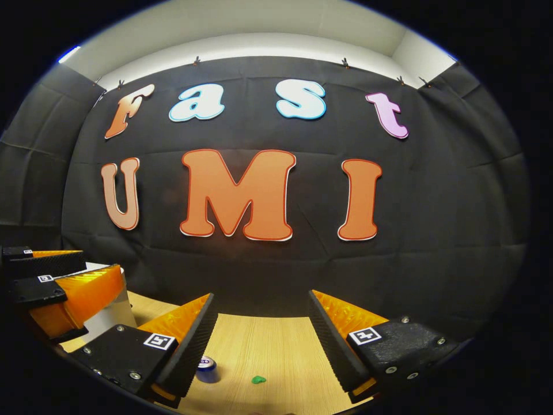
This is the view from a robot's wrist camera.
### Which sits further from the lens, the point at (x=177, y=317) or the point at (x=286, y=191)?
the point at (x=286, y=191)

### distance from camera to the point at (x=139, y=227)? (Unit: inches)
roughly 21.7 inches

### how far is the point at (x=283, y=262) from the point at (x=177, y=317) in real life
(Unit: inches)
roughly 20.9 inches

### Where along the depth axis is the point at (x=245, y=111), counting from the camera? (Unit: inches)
roughly 23.4 inches

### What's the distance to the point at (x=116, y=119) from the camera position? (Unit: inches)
roughly 22.5 inches

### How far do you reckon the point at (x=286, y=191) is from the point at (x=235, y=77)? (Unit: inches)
roughly 24.9 inches

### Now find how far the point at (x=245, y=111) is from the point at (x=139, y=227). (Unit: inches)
roughly 25.3 inches

